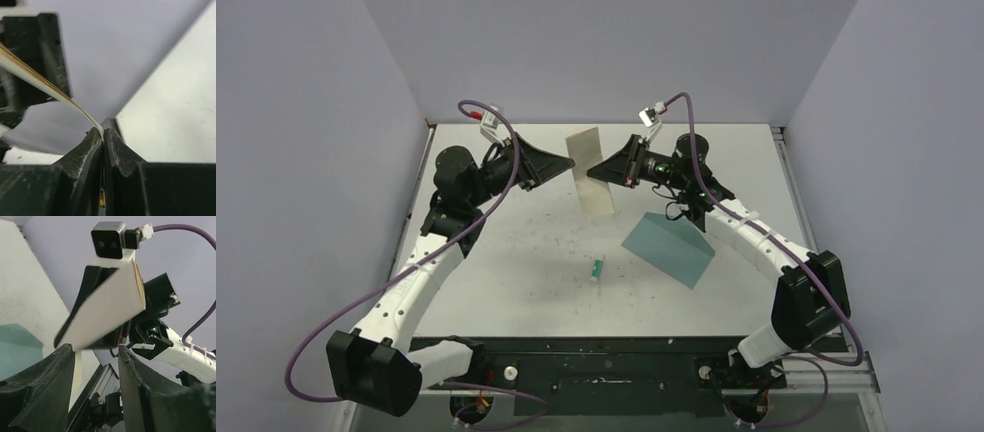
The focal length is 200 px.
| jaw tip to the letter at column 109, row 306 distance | 7.3 cm |
